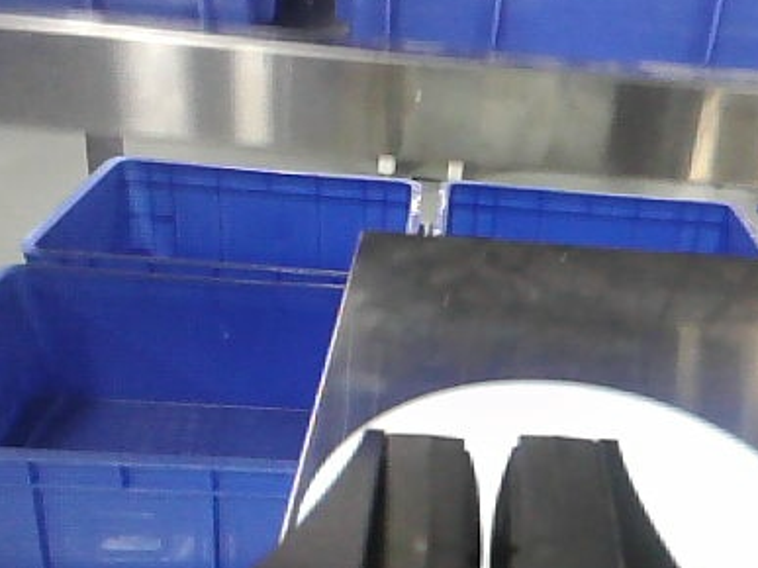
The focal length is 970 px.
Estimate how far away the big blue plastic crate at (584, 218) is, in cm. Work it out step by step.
Actual size ≈ 41.0 cm
Opposite edges: (444, 207), (750, 231)
Apparent size = √((750 - 444)² + (231 - 207)²) = 307 px
Depth = focal length × actual size / apparent size = 970 × 41.0 / 307 = 129.5 cm
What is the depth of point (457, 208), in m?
1.352
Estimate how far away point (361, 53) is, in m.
0.548
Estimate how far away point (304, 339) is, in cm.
108.3
